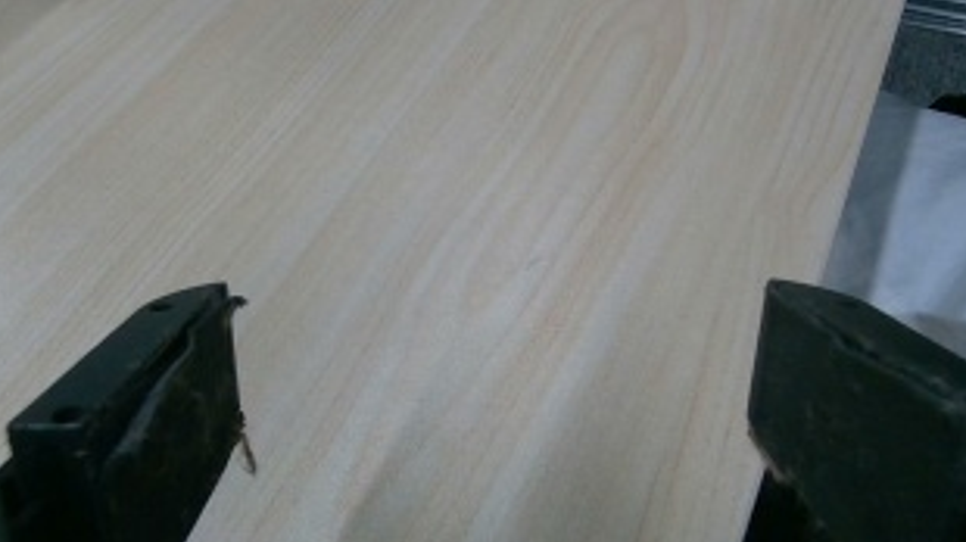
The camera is 13.0 cm above the table.
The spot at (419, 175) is 0.0 cm above the table.
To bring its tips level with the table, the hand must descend 3.0 cm.
